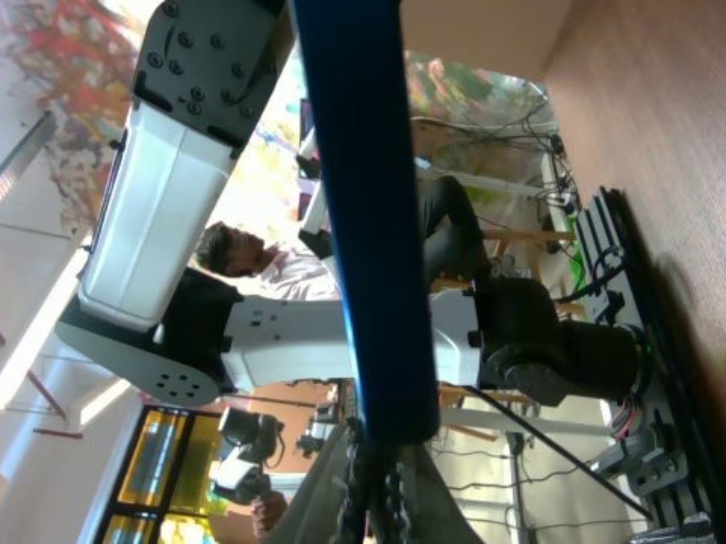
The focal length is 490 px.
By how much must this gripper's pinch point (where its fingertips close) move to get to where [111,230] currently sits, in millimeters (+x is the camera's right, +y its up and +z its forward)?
(-155, 60, 207)

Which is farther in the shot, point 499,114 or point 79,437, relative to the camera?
point 79,437

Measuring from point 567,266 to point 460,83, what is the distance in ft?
3.480

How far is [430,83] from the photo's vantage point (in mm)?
2467

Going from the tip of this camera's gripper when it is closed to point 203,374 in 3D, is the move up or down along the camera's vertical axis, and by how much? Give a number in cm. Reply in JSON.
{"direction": "down", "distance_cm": 4.1}

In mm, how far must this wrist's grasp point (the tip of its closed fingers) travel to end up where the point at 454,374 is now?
299

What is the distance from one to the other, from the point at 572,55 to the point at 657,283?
402 millimetres

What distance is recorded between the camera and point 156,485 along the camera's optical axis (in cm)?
391.0

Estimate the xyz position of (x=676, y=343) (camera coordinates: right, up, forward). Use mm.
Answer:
(259, -59, 392)

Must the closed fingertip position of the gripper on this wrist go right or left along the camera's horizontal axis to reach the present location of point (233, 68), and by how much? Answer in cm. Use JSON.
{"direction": "left", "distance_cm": 6.2}

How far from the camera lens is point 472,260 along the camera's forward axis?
6.280 ft

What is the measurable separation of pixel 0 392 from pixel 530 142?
9.746 ft

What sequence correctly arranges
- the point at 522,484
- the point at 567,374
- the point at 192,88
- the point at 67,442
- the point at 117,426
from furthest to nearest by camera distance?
the point at 117,426 → the point at 67,442 → the point at 522,484 → the point at 567,374 → the point at 192,88

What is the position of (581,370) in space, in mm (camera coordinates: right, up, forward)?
(171, -77, 376)

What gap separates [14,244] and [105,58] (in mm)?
1378

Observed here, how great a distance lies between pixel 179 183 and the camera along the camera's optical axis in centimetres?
27.5

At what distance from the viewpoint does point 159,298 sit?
1.110ft

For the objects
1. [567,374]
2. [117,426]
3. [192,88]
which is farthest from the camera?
[117,426]

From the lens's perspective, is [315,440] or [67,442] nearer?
[315,440]

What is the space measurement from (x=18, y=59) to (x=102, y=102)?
1.385 ft

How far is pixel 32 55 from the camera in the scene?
2607 millimetres

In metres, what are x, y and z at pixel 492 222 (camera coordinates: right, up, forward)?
(0.698, 0.264, 2.617)

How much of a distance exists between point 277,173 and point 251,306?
2.684 m

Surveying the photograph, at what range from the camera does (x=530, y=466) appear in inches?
84.78

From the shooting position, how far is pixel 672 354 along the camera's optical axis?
1.257 ft

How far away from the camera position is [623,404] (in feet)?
1.296

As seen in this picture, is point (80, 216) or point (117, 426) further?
point (117, 426)
